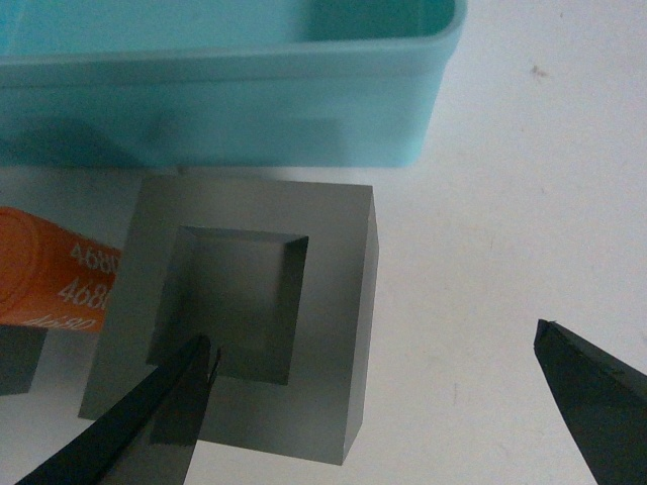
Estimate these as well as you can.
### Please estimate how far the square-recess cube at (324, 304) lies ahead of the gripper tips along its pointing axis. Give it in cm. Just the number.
2.8

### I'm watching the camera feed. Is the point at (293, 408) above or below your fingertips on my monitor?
below

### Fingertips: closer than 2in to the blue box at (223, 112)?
no

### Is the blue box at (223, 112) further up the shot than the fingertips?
yes

